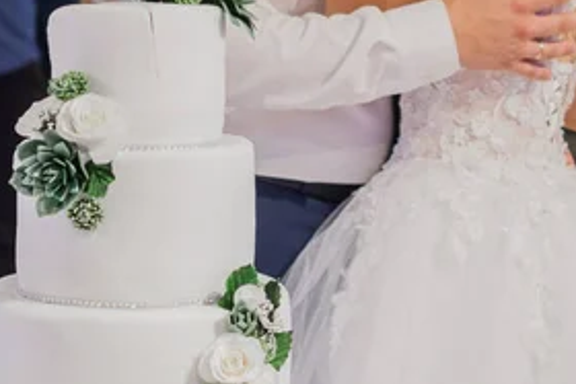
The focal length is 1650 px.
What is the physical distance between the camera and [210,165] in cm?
155

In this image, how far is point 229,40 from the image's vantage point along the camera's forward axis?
205 cm

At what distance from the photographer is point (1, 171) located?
450 centimetres

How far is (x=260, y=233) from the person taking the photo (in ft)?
7.53

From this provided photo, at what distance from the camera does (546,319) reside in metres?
2.17

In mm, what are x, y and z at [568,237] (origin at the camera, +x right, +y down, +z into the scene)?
(374, 61, 2237)

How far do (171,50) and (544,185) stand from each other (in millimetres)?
847

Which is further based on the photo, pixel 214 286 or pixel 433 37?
pixel 433 37

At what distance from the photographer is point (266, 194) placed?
2288 mm

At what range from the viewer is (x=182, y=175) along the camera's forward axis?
1536 millimetres

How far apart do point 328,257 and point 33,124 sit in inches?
30.2

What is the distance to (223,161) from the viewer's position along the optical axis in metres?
1.57

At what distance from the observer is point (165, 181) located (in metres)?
1.53

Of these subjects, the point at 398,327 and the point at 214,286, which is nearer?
the point at 214,286

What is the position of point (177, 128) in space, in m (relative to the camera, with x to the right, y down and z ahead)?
(-0.10, -0.06, 1.57)

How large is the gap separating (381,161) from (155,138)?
0.80 metres

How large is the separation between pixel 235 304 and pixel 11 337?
21cm

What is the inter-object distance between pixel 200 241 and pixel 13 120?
3056 millimetres

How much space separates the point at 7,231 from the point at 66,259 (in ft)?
10.5

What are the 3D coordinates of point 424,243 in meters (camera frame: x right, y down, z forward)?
(0.18, 0.07, 2.18)

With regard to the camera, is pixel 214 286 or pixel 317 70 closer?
pixel 214 286
